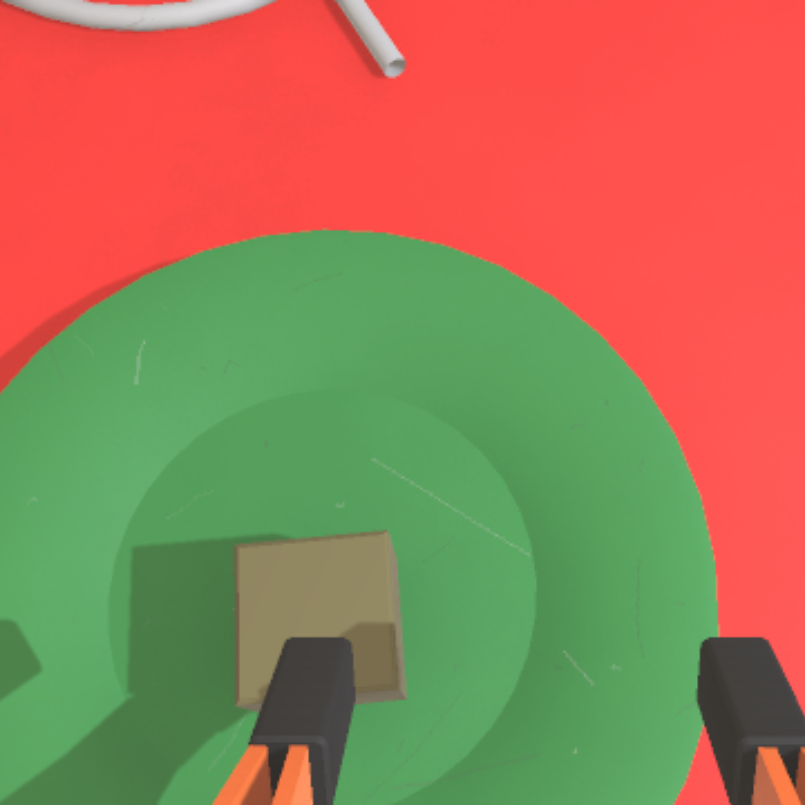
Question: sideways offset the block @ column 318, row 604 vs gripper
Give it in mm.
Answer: 32 mm left

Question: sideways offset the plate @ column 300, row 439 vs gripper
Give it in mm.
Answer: 43 mm left

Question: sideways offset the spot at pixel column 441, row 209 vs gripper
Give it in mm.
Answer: 16 mm left

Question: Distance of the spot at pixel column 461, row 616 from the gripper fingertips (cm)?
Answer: around 7.0 cm

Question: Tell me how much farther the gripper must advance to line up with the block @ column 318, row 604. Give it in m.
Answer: around 0.040 m

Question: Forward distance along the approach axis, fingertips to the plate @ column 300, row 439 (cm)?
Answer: around 8.4 cm

